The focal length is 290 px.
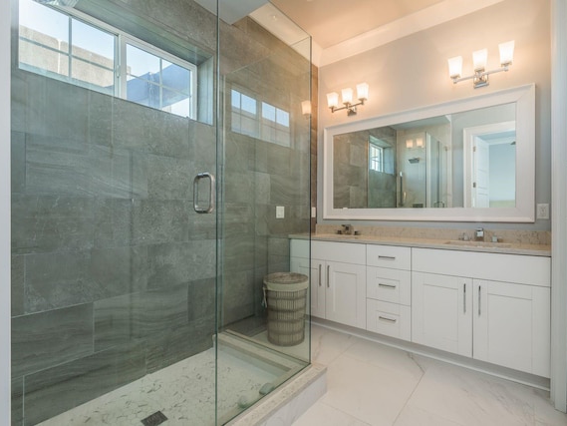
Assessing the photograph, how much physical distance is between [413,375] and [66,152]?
2.42 metres

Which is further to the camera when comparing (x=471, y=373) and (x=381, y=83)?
(x=381, y=83)

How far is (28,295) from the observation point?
1.36m

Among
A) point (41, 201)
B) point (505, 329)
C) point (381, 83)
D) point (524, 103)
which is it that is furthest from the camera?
point (381, 83)

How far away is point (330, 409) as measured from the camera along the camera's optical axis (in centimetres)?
157

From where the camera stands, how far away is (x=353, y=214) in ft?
9.64

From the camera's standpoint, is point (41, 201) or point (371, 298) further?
point (371, 298)

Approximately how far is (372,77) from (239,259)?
7.24 ft

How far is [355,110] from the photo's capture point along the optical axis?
115 inches

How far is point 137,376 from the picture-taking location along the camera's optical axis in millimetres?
1730

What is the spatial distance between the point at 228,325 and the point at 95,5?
6.77ft

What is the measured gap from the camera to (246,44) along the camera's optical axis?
7.74 ft

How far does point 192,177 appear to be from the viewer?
6.61 ft

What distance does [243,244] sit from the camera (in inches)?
82.8

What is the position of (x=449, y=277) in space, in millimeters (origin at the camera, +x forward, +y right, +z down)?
(1933, 1146, 445)

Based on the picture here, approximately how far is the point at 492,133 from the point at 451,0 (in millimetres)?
1181

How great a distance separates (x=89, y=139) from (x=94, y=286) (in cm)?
79

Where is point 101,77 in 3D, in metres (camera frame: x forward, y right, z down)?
(1.63, -1.02, -0.76)

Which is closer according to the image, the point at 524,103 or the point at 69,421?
the point at 69,421

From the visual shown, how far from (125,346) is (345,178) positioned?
93.7 inches

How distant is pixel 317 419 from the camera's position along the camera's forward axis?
1.49 meters

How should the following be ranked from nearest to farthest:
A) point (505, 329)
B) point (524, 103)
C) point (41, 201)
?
1. point (41, 201)
2. point (505, 329)
3. point (524, 103)

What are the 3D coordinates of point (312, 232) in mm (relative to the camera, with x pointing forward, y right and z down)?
(3147, 324, 220)
